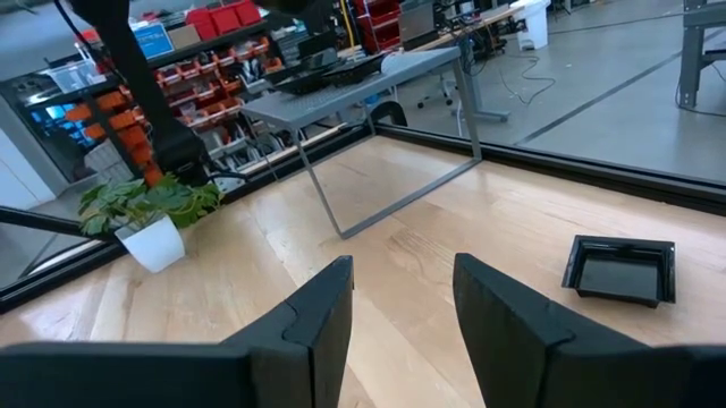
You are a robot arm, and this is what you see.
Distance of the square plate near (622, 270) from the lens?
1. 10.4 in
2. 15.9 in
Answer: 1. 10.4 in
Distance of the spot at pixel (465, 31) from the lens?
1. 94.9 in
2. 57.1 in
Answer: 1. 94.9 in
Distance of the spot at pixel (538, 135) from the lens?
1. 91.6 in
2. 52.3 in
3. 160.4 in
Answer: 1. 91.6 in
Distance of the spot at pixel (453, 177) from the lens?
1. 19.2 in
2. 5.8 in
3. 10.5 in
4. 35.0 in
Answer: 1. 19.2 in
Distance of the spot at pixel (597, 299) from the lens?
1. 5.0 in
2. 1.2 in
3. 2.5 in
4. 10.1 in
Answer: 4. 10.1 in
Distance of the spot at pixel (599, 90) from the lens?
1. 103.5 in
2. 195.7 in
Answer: 1. 103.5 in
